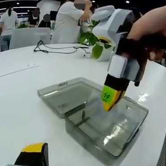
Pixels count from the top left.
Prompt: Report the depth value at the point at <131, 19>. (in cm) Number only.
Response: 14.7

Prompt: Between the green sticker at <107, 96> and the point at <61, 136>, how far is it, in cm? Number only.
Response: 11.7

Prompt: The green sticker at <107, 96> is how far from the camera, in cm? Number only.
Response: 16.7

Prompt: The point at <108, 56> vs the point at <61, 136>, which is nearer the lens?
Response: point at <61, 136>

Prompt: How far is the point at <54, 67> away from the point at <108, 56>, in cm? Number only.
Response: 39.3

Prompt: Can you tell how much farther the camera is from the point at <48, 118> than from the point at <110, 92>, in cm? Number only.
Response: 6.2

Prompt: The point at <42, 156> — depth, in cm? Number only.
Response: 7.3

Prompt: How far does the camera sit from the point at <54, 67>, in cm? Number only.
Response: 49.4

